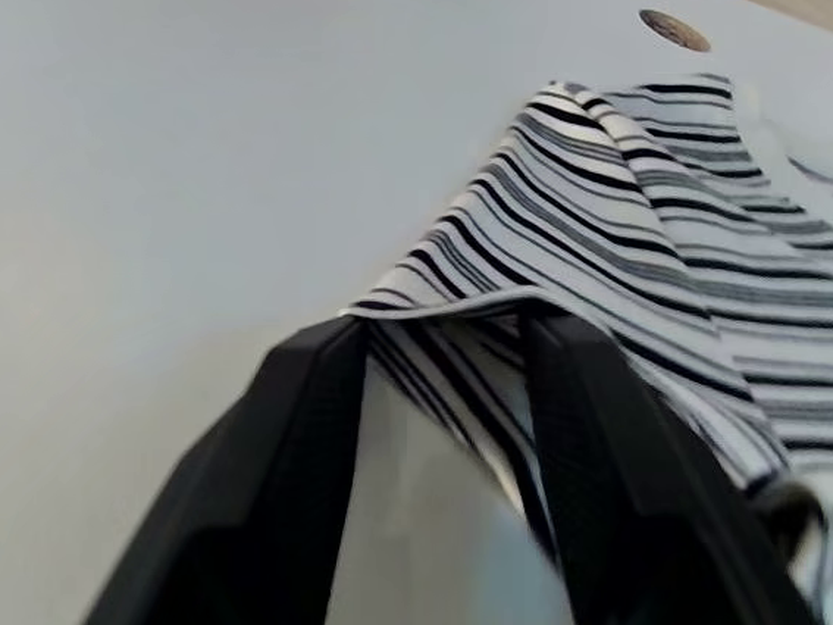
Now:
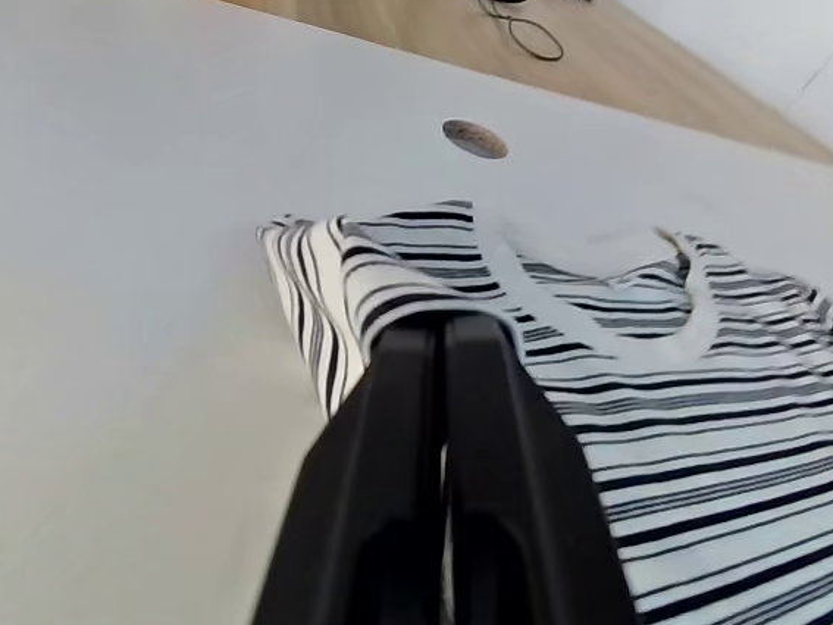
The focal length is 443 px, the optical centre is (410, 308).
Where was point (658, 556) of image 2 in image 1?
out of view
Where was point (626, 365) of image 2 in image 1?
out of view
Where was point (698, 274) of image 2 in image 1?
out of view
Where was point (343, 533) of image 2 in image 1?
on the gripper
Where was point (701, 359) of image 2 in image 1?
out of view
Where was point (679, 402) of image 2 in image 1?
out of view
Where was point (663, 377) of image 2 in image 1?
out of view
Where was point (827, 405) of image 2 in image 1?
out of view
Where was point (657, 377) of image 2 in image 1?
out of view
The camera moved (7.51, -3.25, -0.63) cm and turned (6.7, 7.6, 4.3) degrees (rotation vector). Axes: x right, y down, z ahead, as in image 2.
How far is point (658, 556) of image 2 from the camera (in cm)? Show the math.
Match in image 1: out of view, so can't triangulate
Depth: about 15.5 cm
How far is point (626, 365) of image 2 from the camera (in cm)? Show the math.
Match in image 1: out of view, so can't triangulate
Depth: about 20.6 cm
